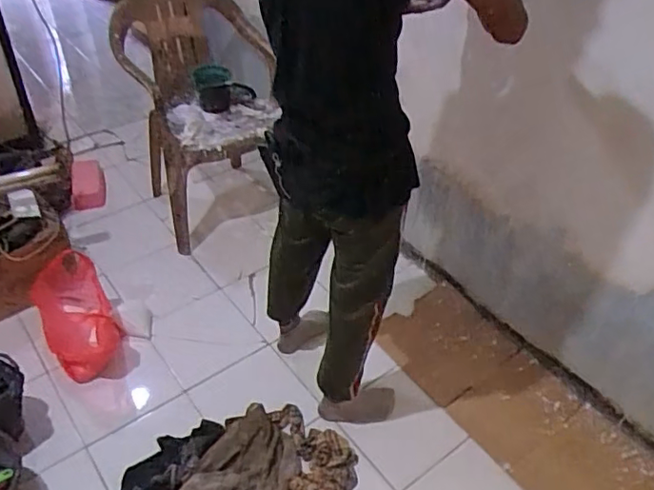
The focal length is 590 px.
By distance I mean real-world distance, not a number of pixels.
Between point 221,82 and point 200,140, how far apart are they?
26.4 cm

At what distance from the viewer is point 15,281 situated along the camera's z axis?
1.824 meters

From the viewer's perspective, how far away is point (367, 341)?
4.729ft

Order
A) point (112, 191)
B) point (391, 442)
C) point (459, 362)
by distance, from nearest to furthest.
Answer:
point (391, 442)
point (459, 362)
point (112, 191)

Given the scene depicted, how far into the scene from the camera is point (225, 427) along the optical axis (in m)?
1.641

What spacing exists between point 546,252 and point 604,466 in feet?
2.008

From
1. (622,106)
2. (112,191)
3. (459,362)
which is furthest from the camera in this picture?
(112,191)

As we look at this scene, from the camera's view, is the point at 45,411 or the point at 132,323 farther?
the point at 132,323

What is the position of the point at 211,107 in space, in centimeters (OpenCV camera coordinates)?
(-43.4, -52.0, 219.4)

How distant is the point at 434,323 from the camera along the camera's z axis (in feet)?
6.452

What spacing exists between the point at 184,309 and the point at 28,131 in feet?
3.934

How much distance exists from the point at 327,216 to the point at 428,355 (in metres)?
0.821

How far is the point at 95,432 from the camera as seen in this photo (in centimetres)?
171.4

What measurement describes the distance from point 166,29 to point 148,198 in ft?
2.277

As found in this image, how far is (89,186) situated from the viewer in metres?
2.538

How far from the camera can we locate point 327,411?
5.469 feet

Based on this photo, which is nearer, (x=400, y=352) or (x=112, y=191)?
(x=400, y=352)

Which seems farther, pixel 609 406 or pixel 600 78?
pixel 609 406

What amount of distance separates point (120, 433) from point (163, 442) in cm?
12.3

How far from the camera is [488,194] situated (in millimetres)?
1784

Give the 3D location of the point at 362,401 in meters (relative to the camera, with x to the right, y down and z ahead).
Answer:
(0.100, 0.446, 1.666)

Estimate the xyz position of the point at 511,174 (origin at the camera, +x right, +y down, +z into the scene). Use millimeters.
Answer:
(536, -205, 1708)

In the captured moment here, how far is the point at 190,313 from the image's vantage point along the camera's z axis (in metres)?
1.998
